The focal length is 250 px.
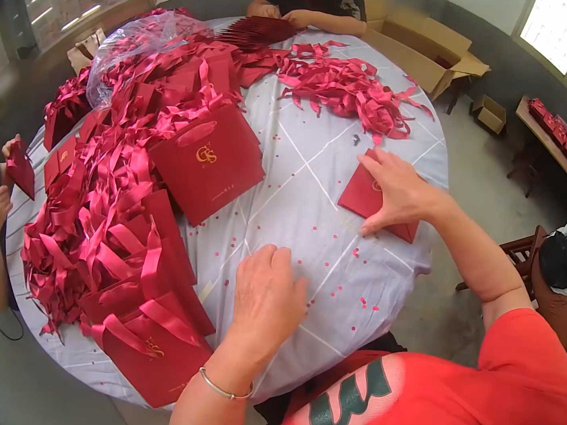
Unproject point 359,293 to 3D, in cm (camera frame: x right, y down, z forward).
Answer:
(10.3, 11.3, 31.7)

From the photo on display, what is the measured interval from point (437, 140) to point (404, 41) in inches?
48.00

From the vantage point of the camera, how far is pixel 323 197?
392 millimetres

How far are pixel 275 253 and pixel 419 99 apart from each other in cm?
58.9

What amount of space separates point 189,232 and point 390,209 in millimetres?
299

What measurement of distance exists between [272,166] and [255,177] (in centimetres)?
3.9

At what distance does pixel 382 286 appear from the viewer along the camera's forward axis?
32.1 centimetres

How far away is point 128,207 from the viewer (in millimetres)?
284

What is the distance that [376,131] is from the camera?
1.517 ft

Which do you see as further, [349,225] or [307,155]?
[307,155]

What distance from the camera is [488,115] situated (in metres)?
1.633

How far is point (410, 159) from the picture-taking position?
0.434m

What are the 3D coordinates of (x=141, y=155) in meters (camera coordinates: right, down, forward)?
(-0.213, -0.084, 0.315)

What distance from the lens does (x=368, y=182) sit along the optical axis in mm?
397

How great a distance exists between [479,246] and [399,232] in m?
0.133

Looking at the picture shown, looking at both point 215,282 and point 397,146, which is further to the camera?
point 397,146

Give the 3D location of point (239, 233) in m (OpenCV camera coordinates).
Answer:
(-0.064, 0.031, 0.358)

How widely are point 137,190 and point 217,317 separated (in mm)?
200

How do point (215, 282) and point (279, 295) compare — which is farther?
point (215, 282)

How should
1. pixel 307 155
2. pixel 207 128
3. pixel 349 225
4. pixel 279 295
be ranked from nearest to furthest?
pixel 279 295 < pixel 207 128 < pixel 349 225 < pixel 307 155

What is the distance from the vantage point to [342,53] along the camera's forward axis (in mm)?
669

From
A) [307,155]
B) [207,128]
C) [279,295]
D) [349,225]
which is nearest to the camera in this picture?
[279,295]

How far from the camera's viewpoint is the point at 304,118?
48.6 centimetres
